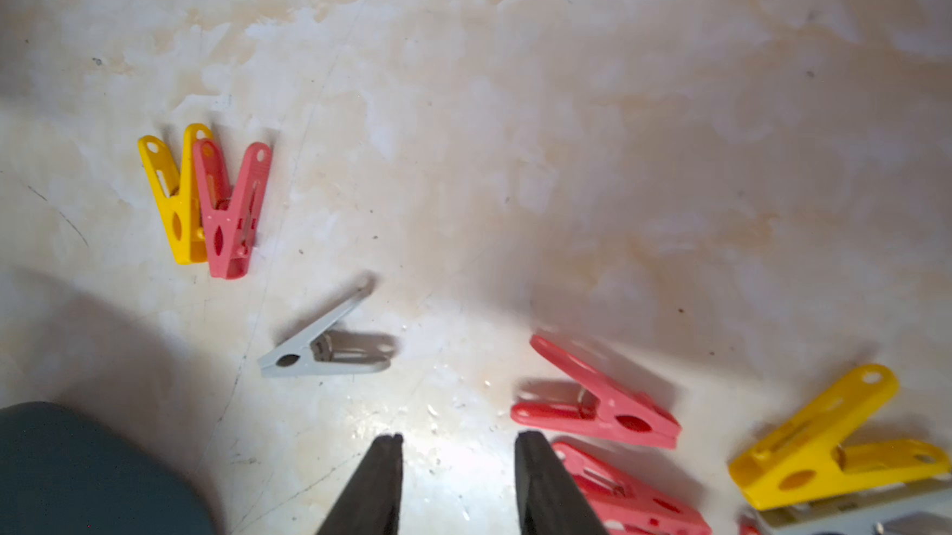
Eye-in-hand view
**Question:** Across and up/down, how far is the grey clothespin @ x=831, y=530 from where the TCP is pointing?
**Answer:** right: 11.6 cm and down: 3.7 cm

**Question:** How far should the end effector advance along its axis to be level with the red clothespin @ x=615, y=415?
**Answer:** 2.8 cm

**Question:** sideways offset the red clothespin @ x=615, y=415 vs gripper
**Answer:** right: 5.0 cm

**Question:** what is distance of the grey clothespin @ x=831, y=530 to the camera
**Answer:** 11.6 cm

